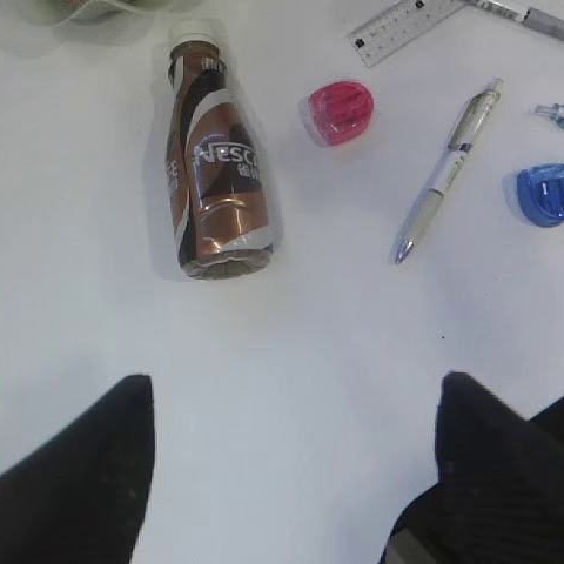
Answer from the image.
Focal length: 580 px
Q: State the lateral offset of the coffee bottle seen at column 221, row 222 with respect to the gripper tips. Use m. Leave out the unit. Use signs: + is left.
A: 0.041
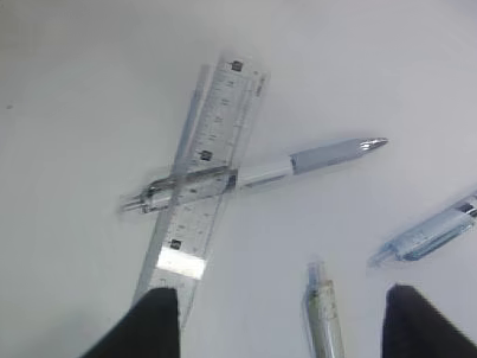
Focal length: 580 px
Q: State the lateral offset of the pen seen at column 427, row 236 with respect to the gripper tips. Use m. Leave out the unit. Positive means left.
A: -0.082
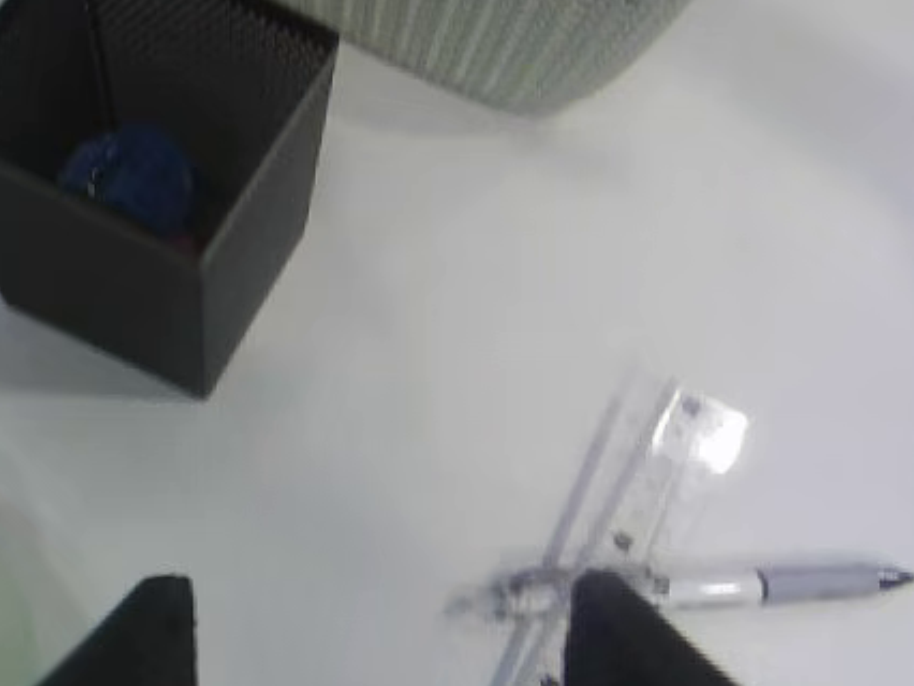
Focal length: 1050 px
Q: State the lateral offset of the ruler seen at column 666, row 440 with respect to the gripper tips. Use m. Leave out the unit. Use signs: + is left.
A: -0.096
